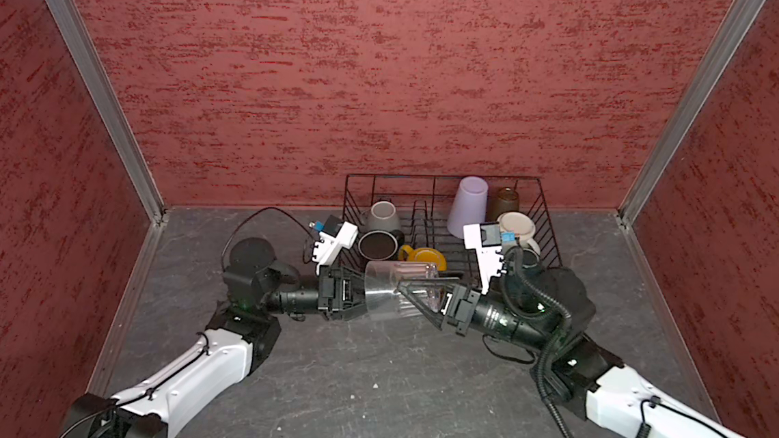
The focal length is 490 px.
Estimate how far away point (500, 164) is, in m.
1.164
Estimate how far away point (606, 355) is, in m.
0.589
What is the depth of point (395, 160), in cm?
115.4
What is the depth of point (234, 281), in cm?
61.4
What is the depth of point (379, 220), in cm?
106.0
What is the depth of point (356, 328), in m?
1.025
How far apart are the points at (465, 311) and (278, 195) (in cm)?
76.5
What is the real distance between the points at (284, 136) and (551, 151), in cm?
60.8
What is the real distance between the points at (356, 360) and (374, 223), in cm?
29.5
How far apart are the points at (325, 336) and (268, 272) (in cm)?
41.3
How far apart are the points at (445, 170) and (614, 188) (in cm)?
43.0
